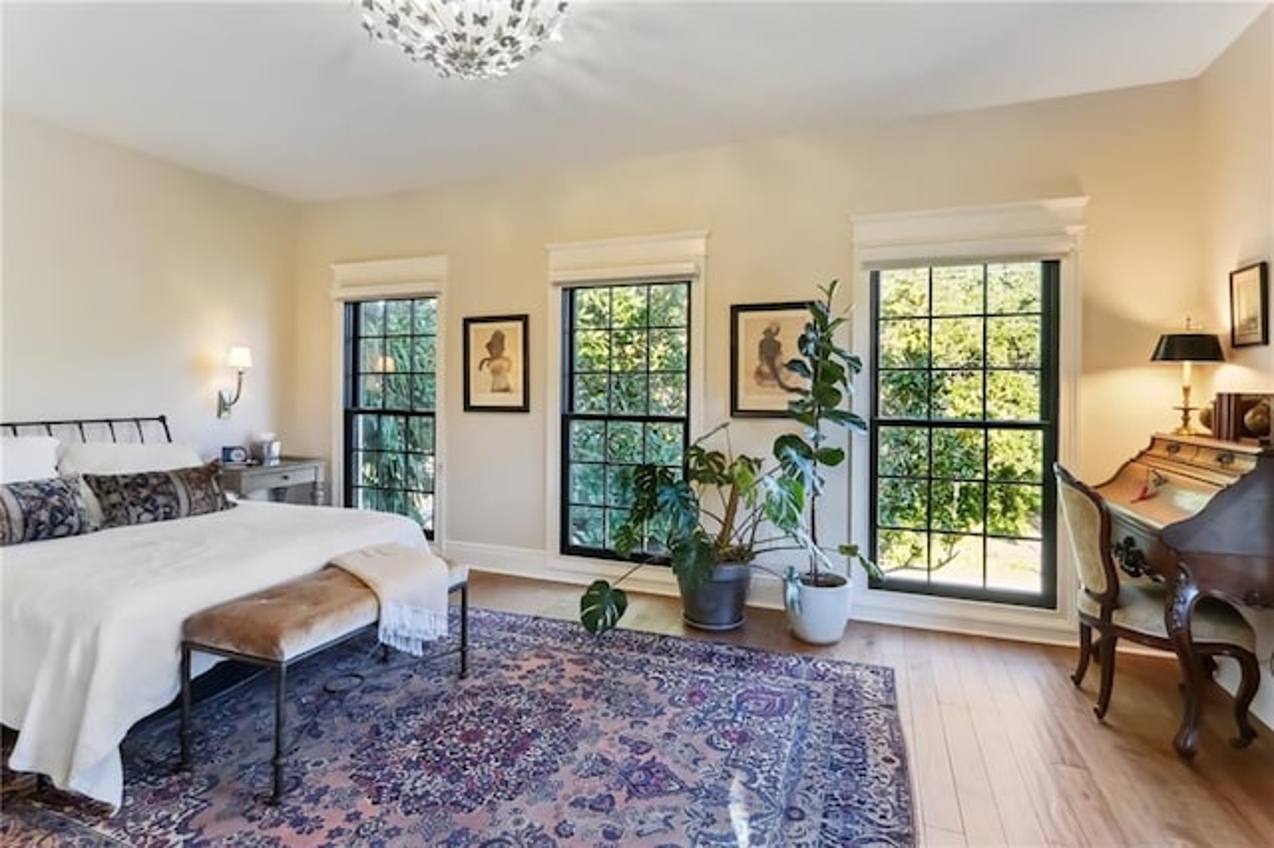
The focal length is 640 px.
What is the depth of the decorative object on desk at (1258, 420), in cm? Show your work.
Opposite edges: (1266, 396), (1266, 444)
Actual size ≈ 18.4 cm
Size in the image = 444 - 396 = 48 px
Distance = focal length · actual size / size in the image = 640 · 18.4 / 48 = 245.3 cm
